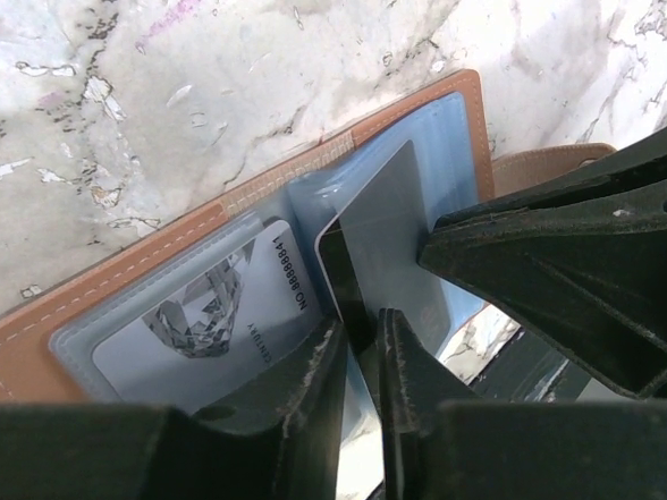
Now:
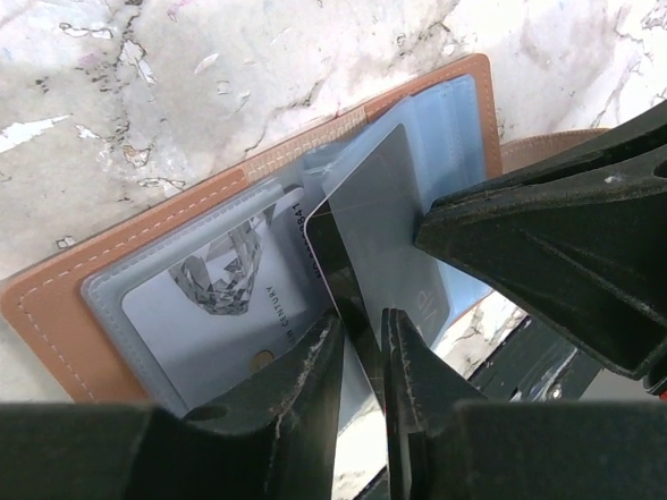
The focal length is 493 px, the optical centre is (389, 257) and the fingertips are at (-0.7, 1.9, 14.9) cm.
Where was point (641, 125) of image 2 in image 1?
[648, 149]
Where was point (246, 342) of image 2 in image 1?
[227, 383]
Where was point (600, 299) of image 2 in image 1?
[605, 323]
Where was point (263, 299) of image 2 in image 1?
[245, 337]
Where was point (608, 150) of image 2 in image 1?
[615, 175]
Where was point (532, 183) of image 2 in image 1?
[537, 207]
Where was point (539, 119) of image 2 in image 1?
[531, 131]
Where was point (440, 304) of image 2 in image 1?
[442, 319]
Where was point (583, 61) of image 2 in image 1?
[576, 70]
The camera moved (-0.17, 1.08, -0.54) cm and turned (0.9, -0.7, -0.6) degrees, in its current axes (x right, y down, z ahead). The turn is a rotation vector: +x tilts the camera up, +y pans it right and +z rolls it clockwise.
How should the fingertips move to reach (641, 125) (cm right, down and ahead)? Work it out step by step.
Match in image 1: (648, 149)
Lens distortion: small
Corrected for the turn = (648, 149) rotated by (-0.9, 0.7, 0.6) degrees = (656, 159)
Disparity in y = 159 - 125 = 34 px
Pixels from centre = 159 - 257 = -98 px
Depth = (focal length * move down - pixels from centre * move ahead) / disparity = (493 * 1.08 - (-98) * (-0.54)) / 34 = (532.44 - 52.92) / 34 = 479.52 / 34 = 14.1 cm
Right of the camera = (x - centre x) * depth / focal length = (641 - 389) * 14.1 / 493 = 7.2 cm
Down from the camera = (y - centre y) * depth / focal length = (125 - 257) * 14.1 / 493 = -3.8 cm
Offset = (right, down, depth) - fingertips = (7.2, -3.8, 14.1) - (-0.7, 1.9, 14.9) = (7.9, -5.7, -0.8) cm
Is that point where the fingertips would close? no
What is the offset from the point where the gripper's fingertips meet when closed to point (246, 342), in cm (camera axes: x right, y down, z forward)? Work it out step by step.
Match in image 1: (227, 383)
Lens distortion: small
Corrected for the turn = (227, 383) rotated by (-0.9, 0.7, 0.6) degrees = (232, 389)
Disparity in y = 389 - 342 = 47 px
Pixels from centre = 389 - 257 = 132 px
Depth = (focal length * move down - pixels from centre * move ahead) / disparity = (493 * 1.08 - 132 * (-0.54)) / 47 = (532.44 - (-71.28)) / 47 = 603.72 / 47 = 12.8 cm
Right of the camera = (x - centre x) * depth / focal length = (246 - 389) * 12.8 / 493 = -3.7 cm
Down from the camera = (y - centre y) * depth / focal length = (342 - 257) * 12.8 / 493 = 2.2 cm
Offset = (right, down, depth) - fingertips = (-3.7, 2.2, 12.8) - (-0.7, 1.9, 14.9) = (-3.0, 0.3, -2.1) cm
Is that point where the fingertips would close? maybe
